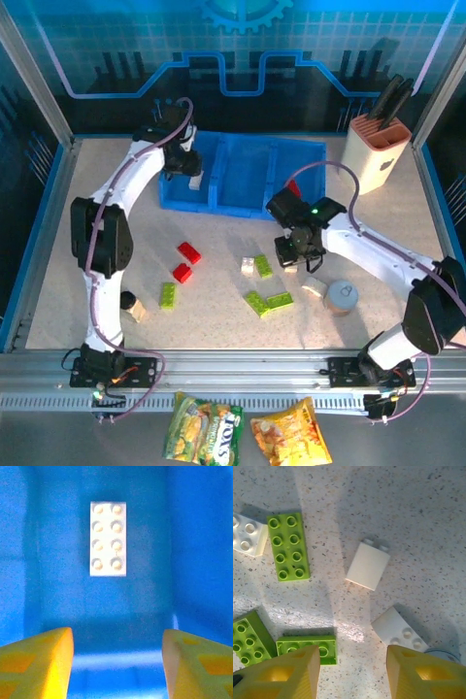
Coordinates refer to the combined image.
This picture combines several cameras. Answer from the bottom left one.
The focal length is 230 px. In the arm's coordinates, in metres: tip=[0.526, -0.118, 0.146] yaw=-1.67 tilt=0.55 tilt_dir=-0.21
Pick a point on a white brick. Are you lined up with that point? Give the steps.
White brick: pixel (107, 538)
Going straight down, the gripper lands at: (109, 601)
Gap right in the picture ≈ -0.003 m
Gap up in the picture ≈ 0.056 m
Picture right, in the arm's axes = (cos(yaw), sin(yaw)) = (cos(-1.67), sin(-1.67)) = (-0.099, -0.995)
Picture up, in the arm's axes = (-sin(yaw), cos(yaw)) = (0.995, -0.099)
Move = gap right * picture right + gap up * picture up = -0.003 * (-0.099, -0.995) + 0.056 * (0.995, -0.099) = (0.056, -0.003) m
Goal = tip + move = (0.526, -0.118) + (0.056, -0.003) = (0.582, -0.121) m
Length of the move = sqrt(0.056^2 + (-0.003)^2) = 0.056 m
Lined up (within 0.02 m)? 0.056 >= 0.02, so no
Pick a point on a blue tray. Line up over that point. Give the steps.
Blue tray: pixel (203, 532)
Going straight down, the gripper lands at: (109, 601)
Gap right in the picture ≈ 0.060 m
Gap up in the picture ≈ 0.054 m
Picture right, in the arm's axes = (cos(yaw), sin(yaw)) = (cos(-1.67), sin(-1.67)) = (-0.099, -0.995)
Picture up, in the arm's axes = (-sin(yaw), cos(yaw)) = (0.995, -0.099)
Move = gap right * picture right + gap up * picture up = 0.060 * (-0.099, -0.995) + 0.054 * (0.995, -0.099) = (0.048, -0.065) m
Goal = tip + move = (0.526, -0.118) + (0.048, -0.065) = (0.574, -0.183) m
Length of the move = sqrt(0.048^2 + (-0.065)^2) = 0.081 m
Lined up to begin with (within 0.02 m)? 0.081 >= 0.02, so no
